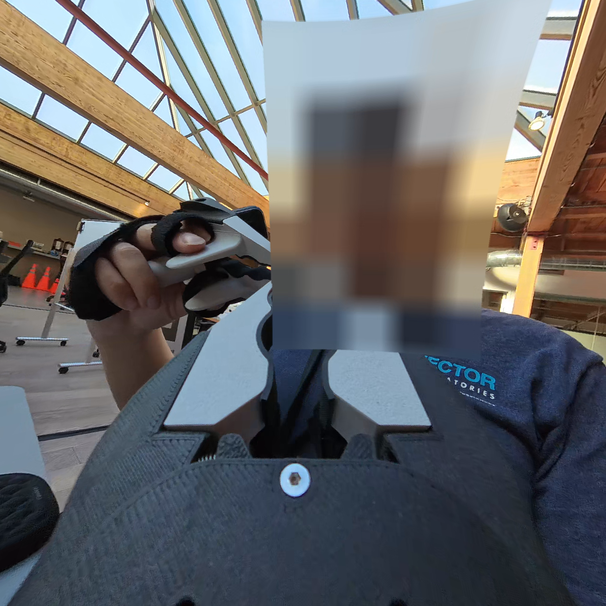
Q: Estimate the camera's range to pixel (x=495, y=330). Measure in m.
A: about 0.27 metres
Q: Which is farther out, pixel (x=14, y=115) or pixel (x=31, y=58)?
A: pixel (x=14, y=115)
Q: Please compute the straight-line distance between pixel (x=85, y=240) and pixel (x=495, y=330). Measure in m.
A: about 3.64 metres
